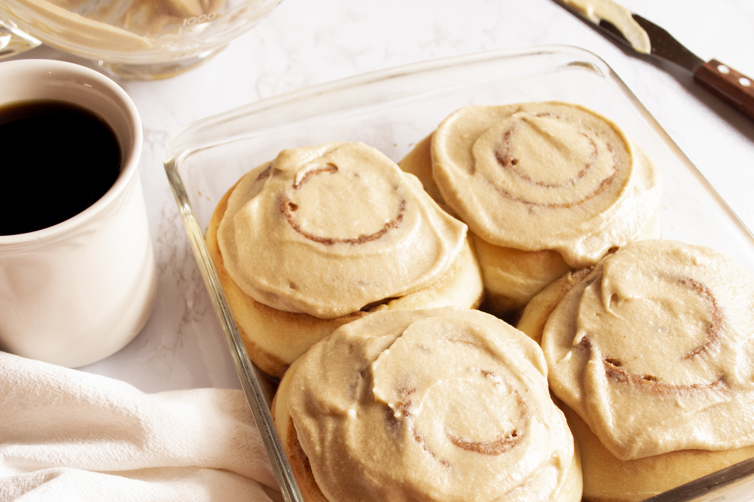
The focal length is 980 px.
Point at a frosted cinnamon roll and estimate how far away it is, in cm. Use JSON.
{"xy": [424, 446], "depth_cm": 30.8}
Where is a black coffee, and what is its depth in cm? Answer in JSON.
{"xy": [22, 168], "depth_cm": 33.3}
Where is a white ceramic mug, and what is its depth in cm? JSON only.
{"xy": [14, 272], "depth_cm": 31.0}
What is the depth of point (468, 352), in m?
0.328
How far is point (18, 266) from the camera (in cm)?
30.7
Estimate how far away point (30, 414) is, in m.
0.344
